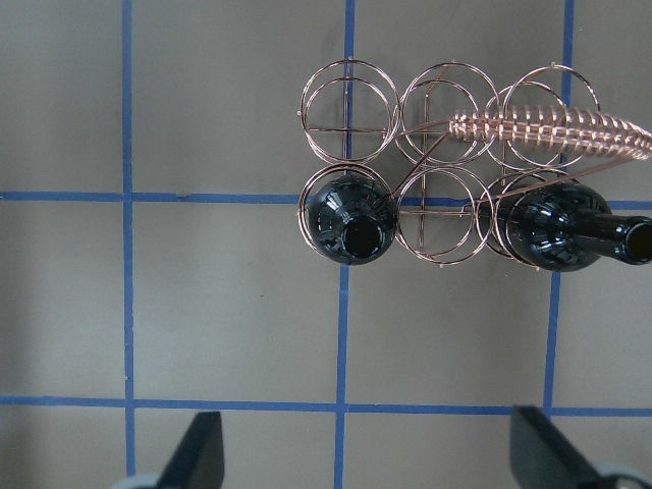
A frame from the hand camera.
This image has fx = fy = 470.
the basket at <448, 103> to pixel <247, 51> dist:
9 in
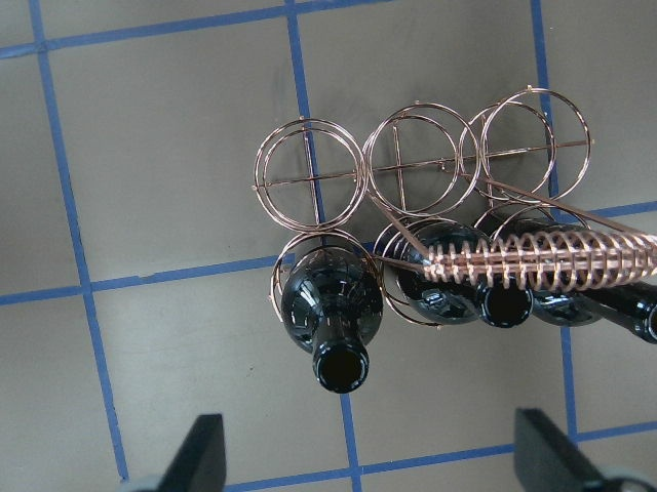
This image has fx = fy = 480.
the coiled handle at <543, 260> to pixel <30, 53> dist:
20 in
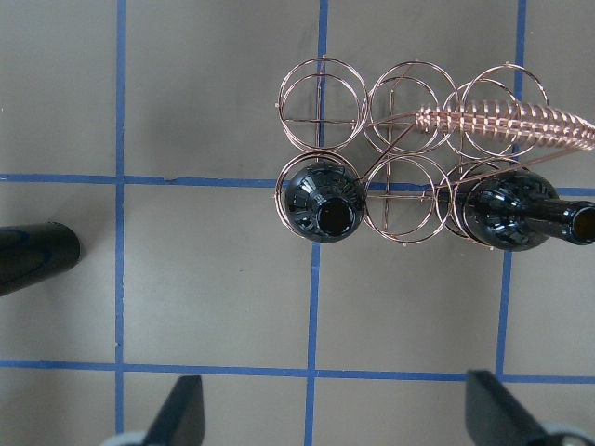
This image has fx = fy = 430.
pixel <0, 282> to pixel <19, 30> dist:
13 in
